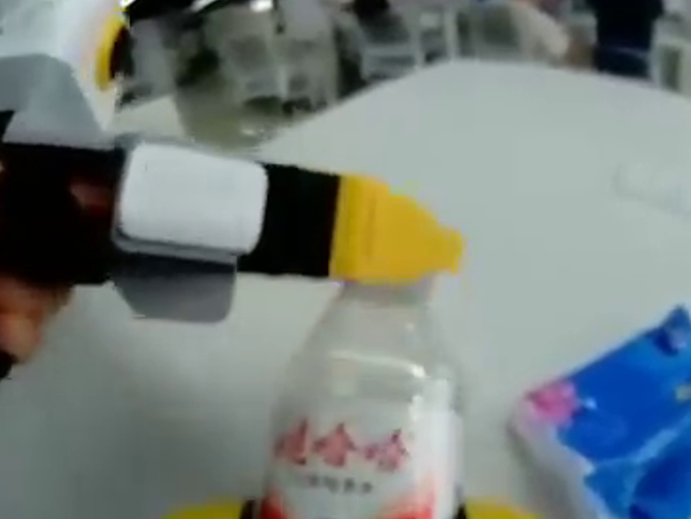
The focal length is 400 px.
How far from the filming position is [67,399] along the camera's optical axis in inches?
8.96

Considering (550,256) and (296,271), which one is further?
(550,256)

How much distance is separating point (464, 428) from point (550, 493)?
0.050 meters

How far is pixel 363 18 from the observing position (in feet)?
8.061

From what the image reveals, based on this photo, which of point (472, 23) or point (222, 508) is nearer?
point (222, 508)

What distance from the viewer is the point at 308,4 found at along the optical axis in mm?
2681

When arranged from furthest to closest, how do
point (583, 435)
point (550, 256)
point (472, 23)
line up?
point (472, 23)
point (550, 256)
point (583, 435)

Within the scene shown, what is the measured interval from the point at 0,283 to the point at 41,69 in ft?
0.184

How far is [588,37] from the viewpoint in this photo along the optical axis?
1.972m

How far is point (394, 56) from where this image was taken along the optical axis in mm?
2591

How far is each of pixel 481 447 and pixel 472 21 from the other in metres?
2.576

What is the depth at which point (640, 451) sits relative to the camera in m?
0.104

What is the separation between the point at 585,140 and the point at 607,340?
12.56 inches

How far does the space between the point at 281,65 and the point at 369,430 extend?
2896mm

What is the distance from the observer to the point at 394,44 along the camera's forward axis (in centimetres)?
253.5

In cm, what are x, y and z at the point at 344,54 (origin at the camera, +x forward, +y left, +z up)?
(292.0, 0.7, 163.3)

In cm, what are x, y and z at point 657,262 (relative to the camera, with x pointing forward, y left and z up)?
(22.4, -21.8, 0.8)

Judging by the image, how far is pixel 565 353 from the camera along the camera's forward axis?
0.185 m

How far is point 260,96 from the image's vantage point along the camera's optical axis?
9.031ft

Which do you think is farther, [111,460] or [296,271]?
[111,460]

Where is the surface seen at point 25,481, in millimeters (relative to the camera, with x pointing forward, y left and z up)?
(173, 212, -134)

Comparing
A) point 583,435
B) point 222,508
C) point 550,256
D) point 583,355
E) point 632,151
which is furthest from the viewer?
point 632,151

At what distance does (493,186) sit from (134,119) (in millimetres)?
1745
